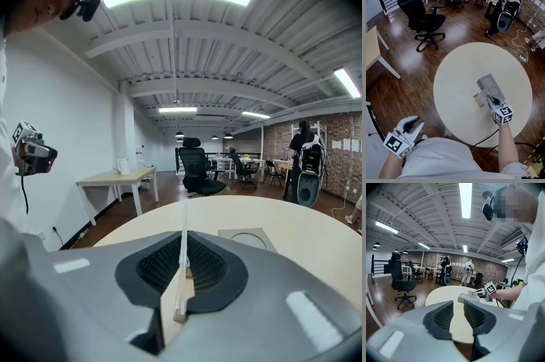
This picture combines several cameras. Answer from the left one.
- what depth is pixel (x=105, y=137) at
- 1.82 m.
- Measure the straight-line distance from pixel (x=105, y=137) to the grey block at (x=247, y=239).
- 2.53 m.
- Tell me the distance from the viewpoint to pixel (x=191, y=83).
- 2.05 m.
- Please verify whether the lens is less than 0.43 m from the grey block at (x=247, y=239).
- Yes.
- What's the as-the-crow-flies distance from pixel (x=146, y=117) to pixel (x=212, y=142)?
- 3.58 m.
- 1.6 m: is pixel (x=138, y=91) farther than that from the camera?
- Yes.
- At what distance from the camera does pixel (x=212, y=142) appear?
- 5.51 m.
- I need to know which of pixel (x=276, y=178) and pixel (x=222, y=198) is farther from the camera.
- Pixel (x=276, y=178).
